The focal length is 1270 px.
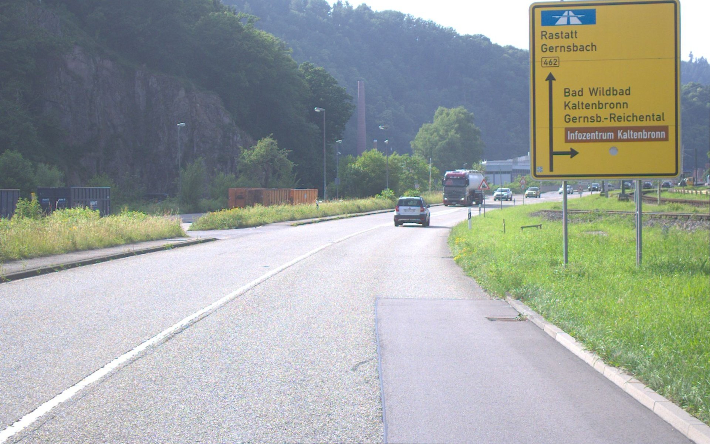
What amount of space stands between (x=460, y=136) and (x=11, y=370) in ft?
38.8

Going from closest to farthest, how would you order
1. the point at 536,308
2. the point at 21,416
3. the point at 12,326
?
the point at 21,416 → the point at 12,326 → the point at 536,308

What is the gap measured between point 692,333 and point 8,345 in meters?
6.87

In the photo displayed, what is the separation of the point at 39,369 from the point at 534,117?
1223 centimetres

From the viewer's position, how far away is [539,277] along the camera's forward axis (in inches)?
835

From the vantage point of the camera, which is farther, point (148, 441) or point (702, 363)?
point (702, 363)

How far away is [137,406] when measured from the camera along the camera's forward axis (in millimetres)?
9523

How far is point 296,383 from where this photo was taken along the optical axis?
10773 mm

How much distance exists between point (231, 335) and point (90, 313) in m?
3.05

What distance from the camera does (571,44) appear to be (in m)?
21.4

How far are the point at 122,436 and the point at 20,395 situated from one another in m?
1.93

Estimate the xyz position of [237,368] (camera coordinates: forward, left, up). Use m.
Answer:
(11.62, 1.06, -1.37)

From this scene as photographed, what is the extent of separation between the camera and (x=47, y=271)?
2421cm

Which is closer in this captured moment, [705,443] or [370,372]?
[705,443]

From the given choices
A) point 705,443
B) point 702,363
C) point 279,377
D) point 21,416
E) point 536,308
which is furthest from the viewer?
point 536,308

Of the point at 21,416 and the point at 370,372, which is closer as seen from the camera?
the point at 21,416

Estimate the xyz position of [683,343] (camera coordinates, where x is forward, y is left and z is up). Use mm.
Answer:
(10817, -2827, -1064)

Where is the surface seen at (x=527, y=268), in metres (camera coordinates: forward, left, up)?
(23.50, -3.25, -0.94)

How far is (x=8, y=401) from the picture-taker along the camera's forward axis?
31.6 feet

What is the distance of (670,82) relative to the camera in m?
21.1

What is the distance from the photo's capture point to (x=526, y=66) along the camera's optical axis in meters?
21.6

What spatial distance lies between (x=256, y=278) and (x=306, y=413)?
15718mm

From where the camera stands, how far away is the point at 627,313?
1458 centimetres
